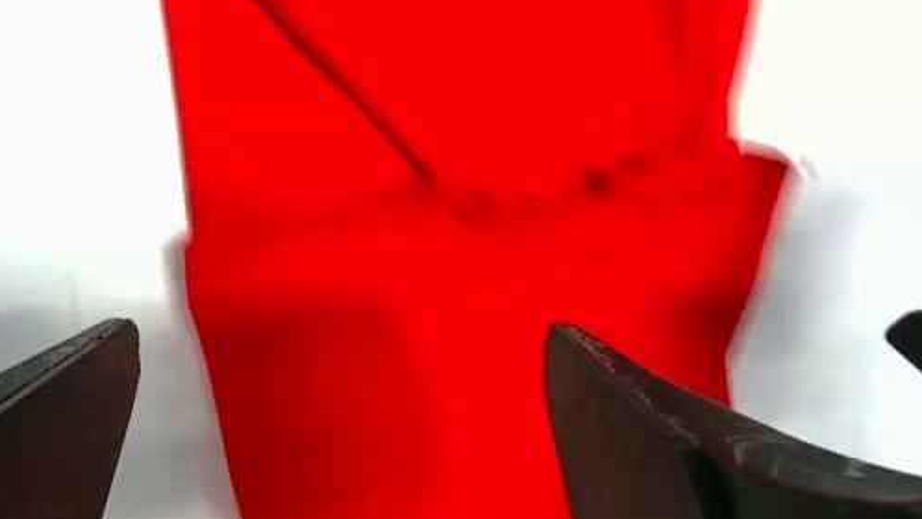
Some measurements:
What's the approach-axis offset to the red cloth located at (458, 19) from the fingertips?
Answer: 15.4 centimetres
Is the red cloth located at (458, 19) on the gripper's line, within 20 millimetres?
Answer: no
